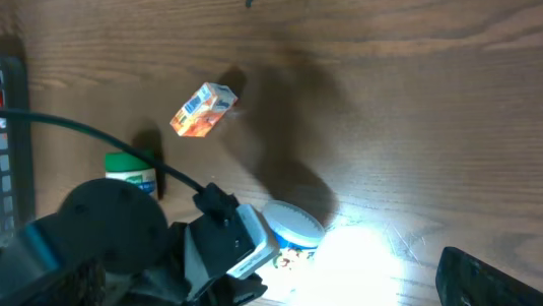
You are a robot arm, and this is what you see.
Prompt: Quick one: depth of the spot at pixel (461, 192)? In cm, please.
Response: Somewhere near 34.4 cm.

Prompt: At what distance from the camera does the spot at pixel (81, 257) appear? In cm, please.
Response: Close to 15.0 cm.

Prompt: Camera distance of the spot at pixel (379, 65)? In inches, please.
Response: Approximately 14.2 in.

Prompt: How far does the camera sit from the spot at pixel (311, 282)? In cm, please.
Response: 41.5 cm.

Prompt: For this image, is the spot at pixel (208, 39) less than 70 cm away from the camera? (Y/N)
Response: Y

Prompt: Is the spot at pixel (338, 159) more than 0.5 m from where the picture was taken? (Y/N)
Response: N

